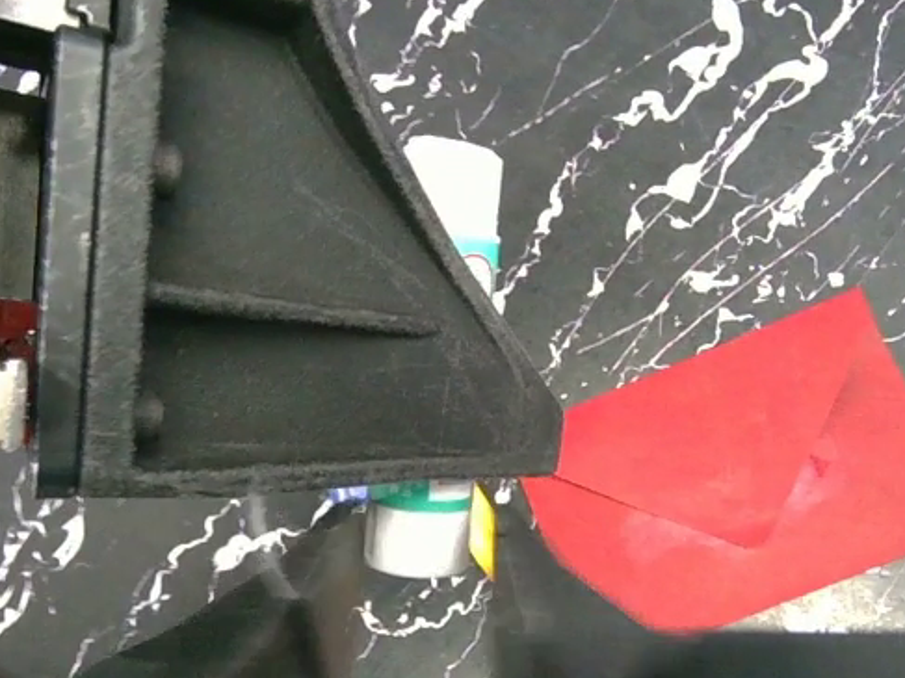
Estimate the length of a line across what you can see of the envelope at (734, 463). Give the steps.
Actual span ≈ 10.8 cm
Opposite edges: (691, 358), (791, 599)
Span in the image = sqrt((791 - 691)^2 + (599 - 358)^2) = 261 px
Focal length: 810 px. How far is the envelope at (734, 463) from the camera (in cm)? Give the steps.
Depth = focal length * actual span / span in the image = 810 * 10.8 / 261 = 33.5 cm
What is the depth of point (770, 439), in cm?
33.6
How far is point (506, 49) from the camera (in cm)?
39.9
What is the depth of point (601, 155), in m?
0.38
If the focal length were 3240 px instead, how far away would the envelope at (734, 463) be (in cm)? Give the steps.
Depth = focal length * actual span / span in the image = 3240 * 10.8 / 261 = 134.1 cm
